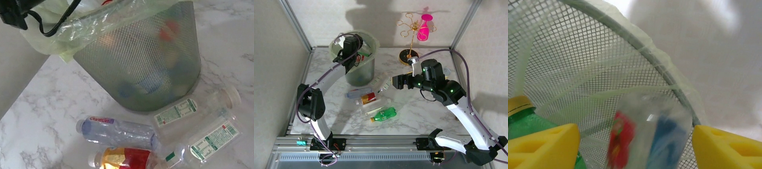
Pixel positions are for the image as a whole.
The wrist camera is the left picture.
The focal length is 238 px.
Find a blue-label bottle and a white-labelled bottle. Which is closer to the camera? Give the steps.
Blue-label bottle: at (117, 130), depth ≈ 46.7 cm
White-labelled bottle: at (186, 110), depth ≈ 41.7 cm
Depths: 41.7 < 46.7
Closer to the camera: white-labelled bottle
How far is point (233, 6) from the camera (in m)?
0.567
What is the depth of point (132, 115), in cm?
52.8
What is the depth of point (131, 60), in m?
0.351
